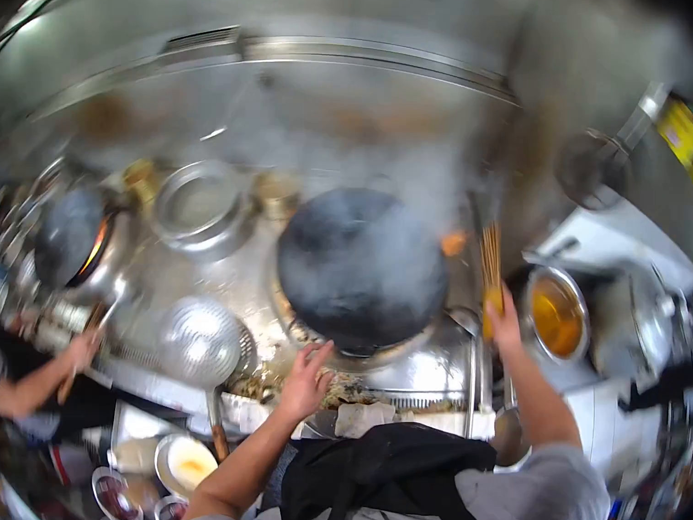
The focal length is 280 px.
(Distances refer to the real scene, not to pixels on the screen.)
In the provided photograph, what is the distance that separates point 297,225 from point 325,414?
492 millimetres

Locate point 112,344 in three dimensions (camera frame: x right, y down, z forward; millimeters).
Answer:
(-797, 293, 678)

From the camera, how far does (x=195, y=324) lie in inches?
27.87

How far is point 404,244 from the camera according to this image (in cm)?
64.7

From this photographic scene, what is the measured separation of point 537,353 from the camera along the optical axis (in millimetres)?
595

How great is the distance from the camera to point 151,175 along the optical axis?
0.87 m

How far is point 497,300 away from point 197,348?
30.86 inches

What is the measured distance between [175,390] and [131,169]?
921mm

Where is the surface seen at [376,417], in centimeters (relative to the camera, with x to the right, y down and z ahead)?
(8.1, 39.5, 62.6)

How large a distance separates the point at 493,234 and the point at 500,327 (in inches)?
8.49

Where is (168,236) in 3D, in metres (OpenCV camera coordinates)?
(-0.612, -0.083, 0.829)

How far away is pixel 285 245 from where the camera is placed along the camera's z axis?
64.3cm

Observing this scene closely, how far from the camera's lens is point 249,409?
0.62 meters

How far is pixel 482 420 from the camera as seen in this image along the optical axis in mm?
661

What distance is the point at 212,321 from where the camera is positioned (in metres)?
0.72

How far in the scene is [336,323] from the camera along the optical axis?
2.152ft

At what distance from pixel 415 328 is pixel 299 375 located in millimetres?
314

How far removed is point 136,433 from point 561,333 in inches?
52.70
